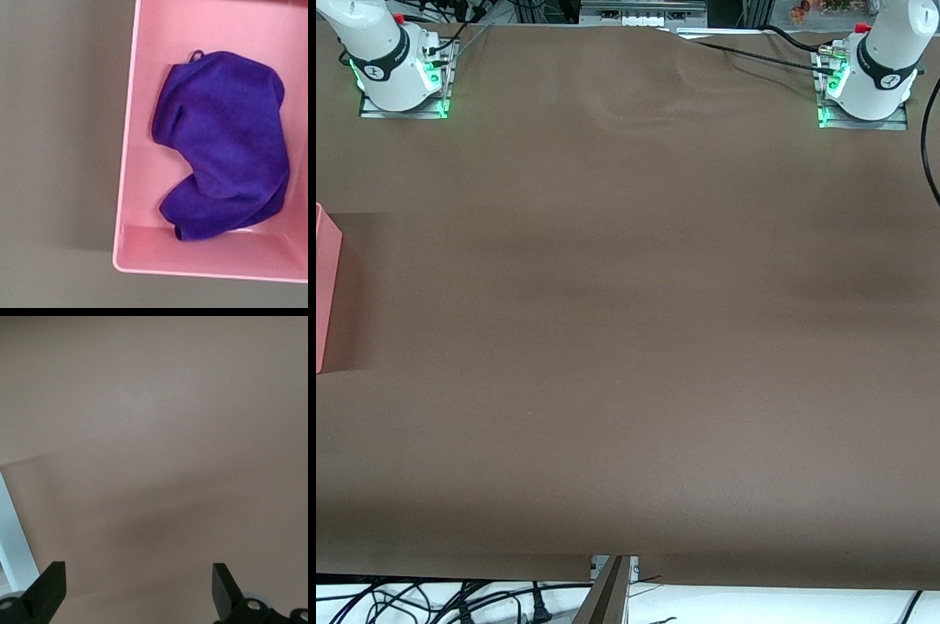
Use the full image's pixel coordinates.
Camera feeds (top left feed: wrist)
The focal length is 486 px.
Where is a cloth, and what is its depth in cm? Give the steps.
Position in the image: (228, 144)
Edge pixels: (213, 53), (226, 230)
Span in the image = sqrt((226 - 213)^2 + (230 - 53)^2) = 177 px
Physical span ≈ 22.3 cm
Distance = focal length * physical span / span in the image = 486 * 22.3 / 177 = 61.2 cm
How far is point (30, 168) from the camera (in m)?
0.62
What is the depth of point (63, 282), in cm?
67.4
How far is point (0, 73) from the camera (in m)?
0.58
